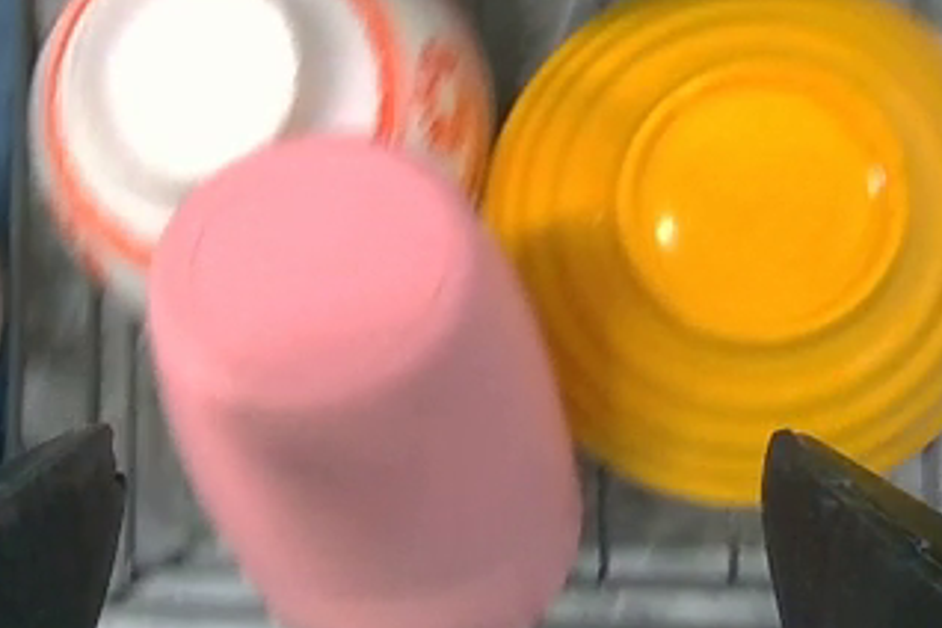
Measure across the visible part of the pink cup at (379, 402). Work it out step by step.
True size ≈ 6.5 cm
Endpoints: (189, 469), (541, 346)
Size in pixels = √((541 - 189)² + (469 - 346)²) = 373 px
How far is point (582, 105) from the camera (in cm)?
25.5
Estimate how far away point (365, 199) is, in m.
0.176
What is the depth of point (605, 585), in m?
0.302
